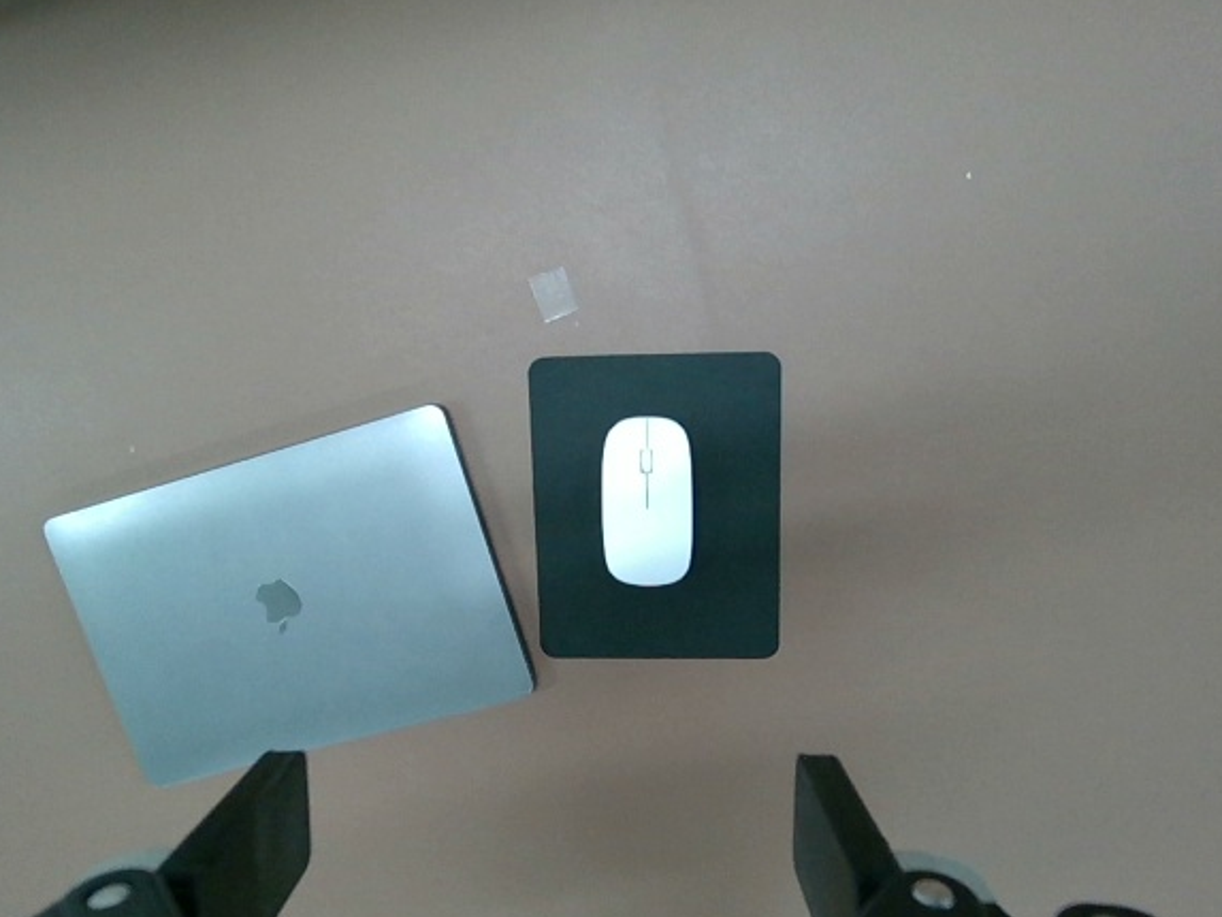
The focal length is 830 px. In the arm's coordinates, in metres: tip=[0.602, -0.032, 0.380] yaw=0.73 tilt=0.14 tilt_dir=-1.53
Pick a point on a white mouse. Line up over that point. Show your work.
White mouse: pixel (645, 474)
Going straight down, the gripper lands at: (643, 441)
Gap right in the image ≈ 0.002 m
Gap up in the image ≈ -0.022 m
Image right, in the arm's axes = (cos(yaw), sin(yaw)) = (cos(0.73), sin(0.73)) = (0.745, 0.667)
Image up, in the arm's axes = (-sin(yaw), cos(yaw)) = (-0.667, 0.745)
Move = gap right × image right + gap up × image up = 0.002 × (0.745, 0.667) + (-0.022) × (-0.667, 0.745) = (0.016, -0.015) m
Goal = tip + move = (0.602, -0.032) + (0.016, -0.015) = (0.618, -0.047) m
Distance to move = √(0.016² + (-0.015)²) = 0.022 m
Lined up before the move (within 0.02 m)? 0.022 ≥ 0.02, so no
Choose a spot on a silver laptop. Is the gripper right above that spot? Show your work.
Silver laptop: pixel (303, 596)
Going straight down, the gripper lands at: (643, 441)
Gap right in the image ≈ -0.233 m
Gap up in the image ≈ -0.106 m
Image right, in the arm's axes = (cos(yaw), sin(yaw)) = (cos(0.73), sin(0.73)) = (0.745, 0.667)
Image up, in the arm's axes = (-sin(yaw), cos(yaw)) = (-0.667, 0.745)
Move = gap right × image right + gap up × image up = -0.233 × (0.745, 0.667) + (-0.106) × (-0.667, 0.745) = (-0.103, -0.234) m
Goal = tip + move = (0.602, -0.032) + (-0.103, -0.234) = (0.499, -0.266) m
Distance to move = √((-0.103)² + (-0.234)²) = 0.256 m
Lined up (within 0.02 m)? 0.256 ≥ 0.02, so no
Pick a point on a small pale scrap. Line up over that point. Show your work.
Small pale scrap: pixel (553, 293)
Going straight down, the gripper lands at: (643, 441)
Gap right in the image ≈ -0.056 m
Gap up in the image ≈ 0.095 m
Image right, in the arm's axes = (cos(yaw), sin(yaw)) = (cos(0.73), sin(0.73)) = (0.745, 0.667)
Image up, in the arm's axes = (-sin(yaw), cos(yaw)) = (-0.667, 0.745)
Move = gap right × image right + gap up × image up = -0.056 × (0.745, 0.667) + 0.095 × (-0.667, 0.745) = (-0.105, 0.033) m
Goal = tip + move = (0.602, -0.032) + (-0.105, 0.033) = (0.497, 0.001) m
Distance to move = √((-0.105)² + 0.033²) = 0.110 m
Lined up before the move (within 0.02 m)? 0.110 ≥ 0.02, so no
